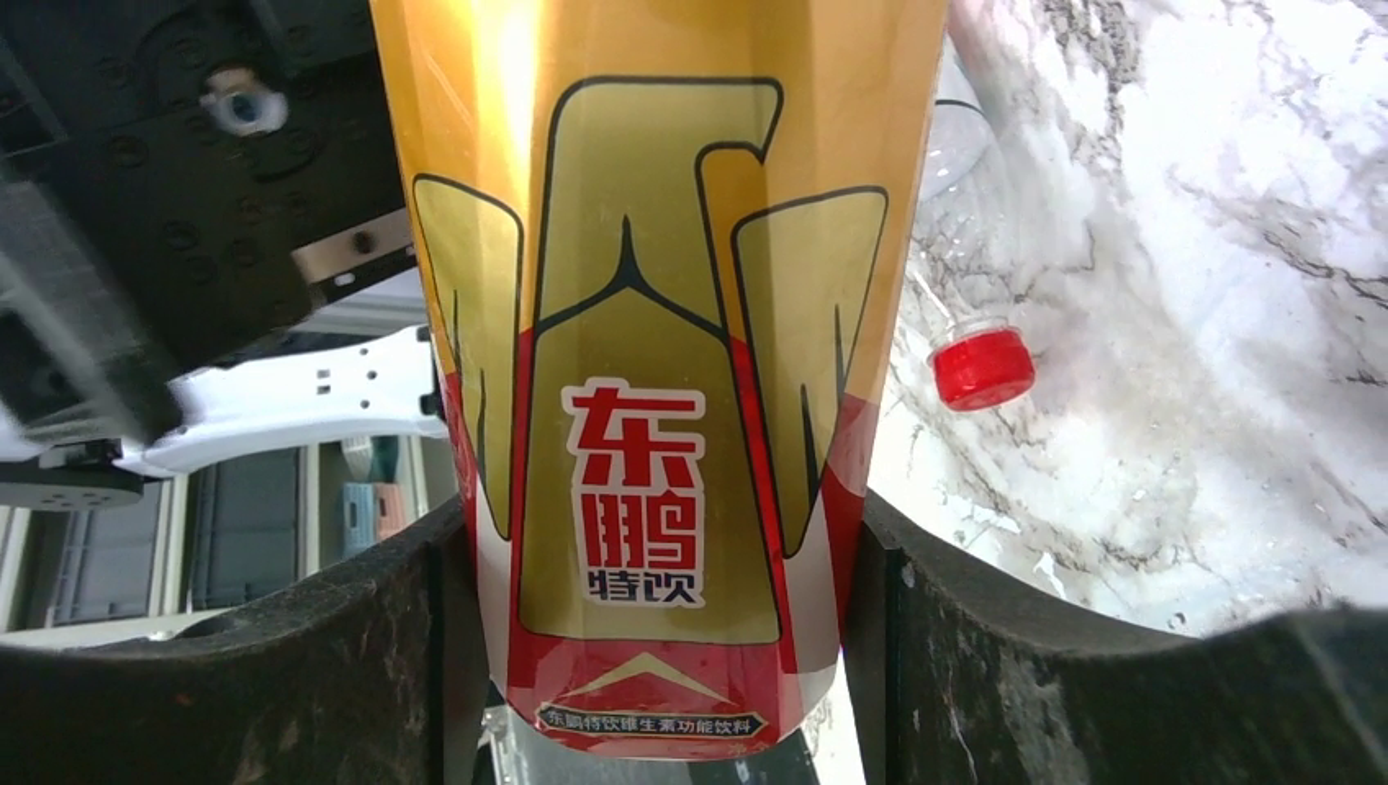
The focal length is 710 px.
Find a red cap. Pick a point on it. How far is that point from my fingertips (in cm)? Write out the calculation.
Where the fingertips would meet: at (666, 485), depth ≈ 14.9 cm
Red cap: at (986, 372), depth ≈ 23.6 cm
Ahead = object depth − fingertip depth = 23.6 − 14.9 = 8.7 cm
Right of the fingertips ≈ 10.3 cm
Down from the fingertips ≈ -2.7 cm
Distance = √(ahead² + right² + down²) = √(8.7² + 10.3² + (-2.7)²) = 13.8 cm
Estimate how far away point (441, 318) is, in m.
0.086
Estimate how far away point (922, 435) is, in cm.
31.0
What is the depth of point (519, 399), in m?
0.085
